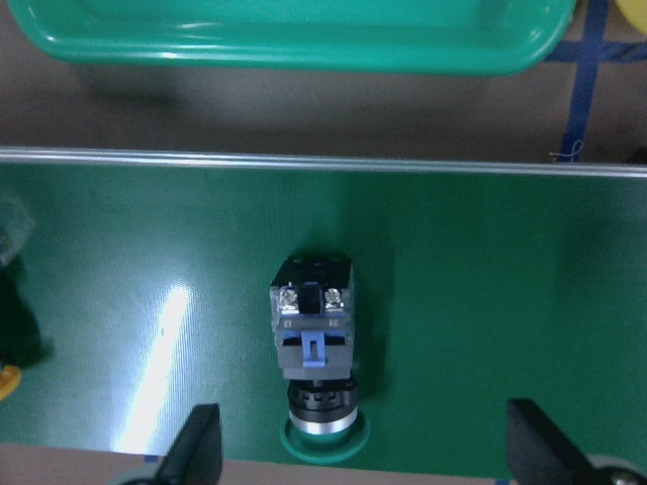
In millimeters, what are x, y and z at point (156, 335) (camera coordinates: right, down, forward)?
(-78, 43, 217)

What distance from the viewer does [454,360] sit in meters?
0.21

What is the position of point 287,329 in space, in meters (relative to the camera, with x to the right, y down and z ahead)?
(-0.014, 0.032, 0.175)

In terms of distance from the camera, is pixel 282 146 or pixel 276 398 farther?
pixel 282 146

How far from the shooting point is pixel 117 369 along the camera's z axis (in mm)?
224

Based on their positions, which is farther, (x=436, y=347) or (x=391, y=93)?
(x=391, y=93)

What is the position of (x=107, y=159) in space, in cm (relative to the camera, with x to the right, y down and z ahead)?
(-8.9, -3.4, 19.1)

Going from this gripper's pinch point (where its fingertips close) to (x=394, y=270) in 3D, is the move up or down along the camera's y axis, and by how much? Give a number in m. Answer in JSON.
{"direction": "up", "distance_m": 0.046}

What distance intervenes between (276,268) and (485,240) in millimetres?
87

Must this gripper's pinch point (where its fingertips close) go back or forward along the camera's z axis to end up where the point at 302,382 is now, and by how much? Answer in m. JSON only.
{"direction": "forward", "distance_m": 0.027}

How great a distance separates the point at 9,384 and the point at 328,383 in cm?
15.0

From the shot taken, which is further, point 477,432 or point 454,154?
point 454,154

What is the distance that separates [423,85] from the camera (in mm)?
235

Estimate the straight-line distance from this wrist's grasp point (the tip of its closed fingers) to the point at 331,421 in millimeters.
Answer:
30

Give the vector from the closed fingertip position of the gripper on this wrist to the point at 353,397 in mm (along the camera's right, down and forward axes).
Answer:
(-1, 4, 28)

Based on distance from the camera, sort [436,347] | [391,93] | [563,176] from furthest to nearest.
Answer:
1. [391,93]
2. [436,347]
3. [563,176]

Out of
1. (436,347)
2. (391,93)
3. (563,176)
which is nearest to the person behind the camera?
(563,176)

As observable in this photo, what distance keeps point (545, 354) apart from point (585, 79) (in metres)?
0.14

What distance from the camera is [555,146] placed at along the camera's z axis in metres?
0.24

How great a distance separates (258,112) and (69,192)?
99 millimetres

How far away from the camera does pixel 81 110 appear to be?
0.829 ft

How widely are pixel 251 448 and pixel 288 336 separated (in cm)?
8.9

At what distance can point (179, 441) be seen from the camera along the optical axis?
121 mm

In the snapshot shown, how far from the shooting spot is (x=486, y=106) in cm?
23.7

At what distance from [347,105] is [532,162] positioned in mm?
100

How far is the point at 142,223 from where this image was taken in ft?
0.65

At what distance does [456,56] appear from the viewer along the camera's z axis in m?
0.21
